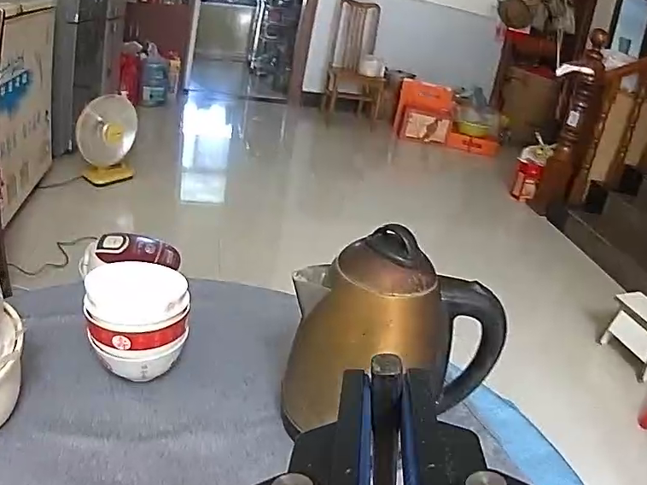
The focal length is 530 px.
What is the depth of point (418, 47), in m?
4.510
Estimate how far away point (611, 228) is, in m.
2.789
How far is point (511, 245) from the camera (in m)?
2.681
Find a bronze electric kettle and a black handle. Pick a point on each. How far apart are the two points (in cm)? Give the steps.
Bronze electric kettle: pixel (379, 301), depth ≈ 44.2 cm
Black handle: pixel (464, 297), depth ≈ 49.4 cm
Offset in the image plane ≈ 8.2 cm
Depth offset = 49.4 − 44.2 = 5.2 cm
Total distance = √(offset in the image plane² + depth offset²) = √(8.2² + 5.2²) = 9.7 cm
